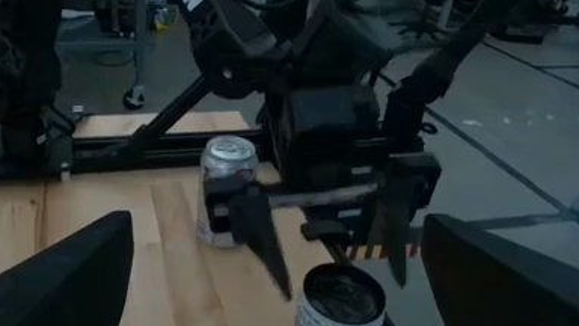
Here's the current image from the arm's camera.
Still short of the silver cola can located at (x=231, y=160) after the jaws advance 300 mm straight ahead? Write 1 for yes and 0 for no.
1
